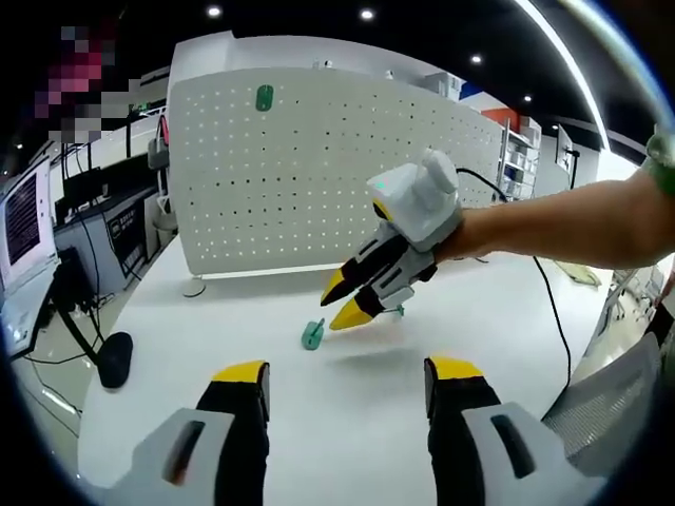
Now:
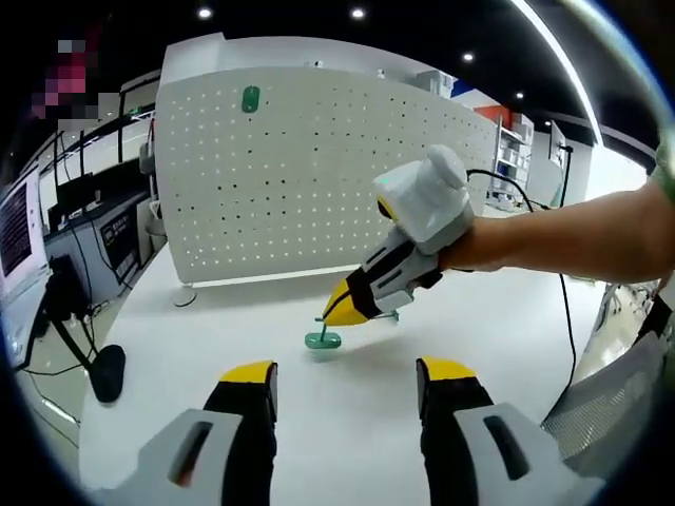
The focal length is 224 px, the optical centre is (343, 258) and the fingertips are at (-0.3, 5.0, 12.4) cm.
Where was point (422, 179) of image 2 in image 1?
[418, 184]
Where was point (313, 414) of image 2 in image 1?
[314, 407]
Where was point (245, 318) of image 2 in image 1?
[253, 310]
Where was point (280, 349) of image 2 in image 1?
[284, 341]
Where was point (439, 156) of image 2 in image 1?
[434, 162]
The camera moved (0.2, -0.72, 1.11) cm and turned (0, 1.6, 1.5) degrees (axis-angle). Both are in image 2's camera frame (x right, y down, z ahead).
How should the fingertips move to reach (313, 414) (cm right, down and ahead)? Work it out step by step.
Match in image 1: (314, 407)
Lens distortion: too large to triangulate
Depth by eye ≈ 18.9 cm
Right of the camera ≈ -3.1 cm
Down from the camera ≈ 16.3 cm
From the fingertips = (right, down, depth) - fingertips = (-3.1, 16.3, 18.9) - (-0.3, 5.0, 12.4) = (-2.8, 11.3, 6.5) cm
Between the fingers? no
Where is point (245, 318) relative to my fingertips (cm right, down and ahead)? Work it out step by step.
Match in image 1: (253, 310)
Lens distortion: small
Corrected for the turn = (253, 310) rotated by (0, -1.6, -1.5) degrees = (247, 313)
Shift in y = 313 - 318 = -5 px, too small to triangulate
Depth by eye ≈ 30.7 cm
Right of the camera ≈ -14.9 cm
Down from the camera ≈ 9.2 cm
From the fingertips = (right, down, depth) - fingertips = (-14.9, 9.2, 30.7) - (-0.3, 5.0, 12.4) = (-14.6, 4.2, 18.3) cm
Between the fingers? no
